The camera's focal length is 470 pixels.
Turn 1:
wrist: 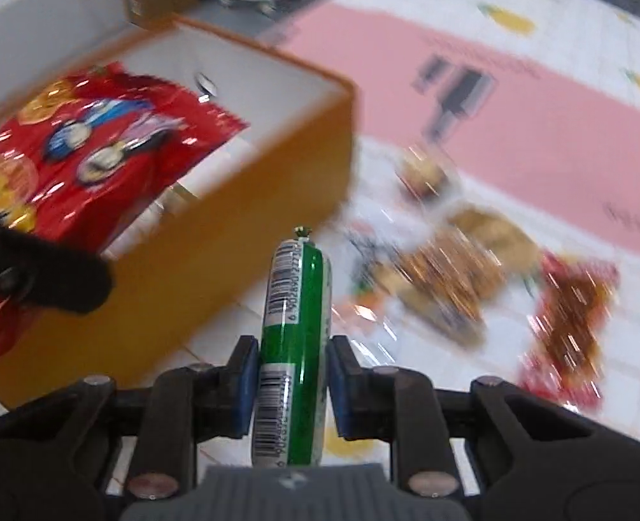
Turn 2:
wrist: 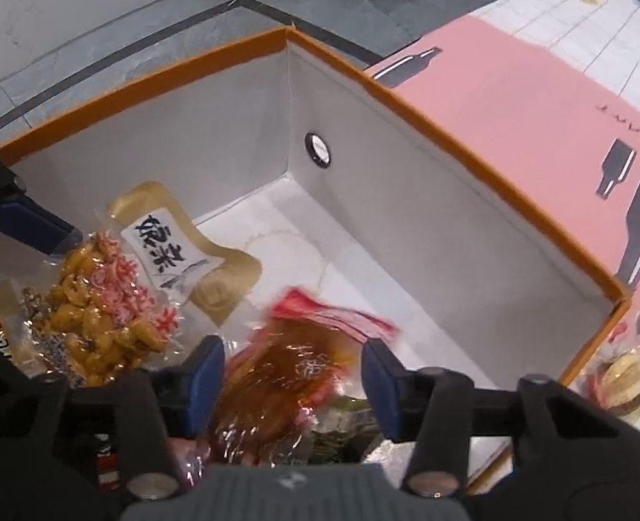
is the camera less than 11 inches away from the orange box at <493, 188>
yes
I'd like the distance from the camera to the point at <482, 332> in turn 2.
about 8.8 inches
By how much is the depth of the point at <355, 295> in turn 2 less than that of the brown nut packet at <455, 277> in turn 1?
2.0 inches
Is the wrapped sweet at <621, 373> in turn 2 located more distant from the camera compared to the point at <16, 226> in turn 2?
yes
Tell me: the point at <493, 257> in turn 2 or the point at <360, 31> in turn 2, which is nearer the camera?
the point at <493, 257> in turn 2
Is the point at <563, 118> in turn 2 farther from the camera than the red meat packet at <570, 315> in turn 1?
yes
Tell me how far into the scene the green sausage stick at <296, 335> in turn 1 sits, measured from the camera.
about 5.5 inches
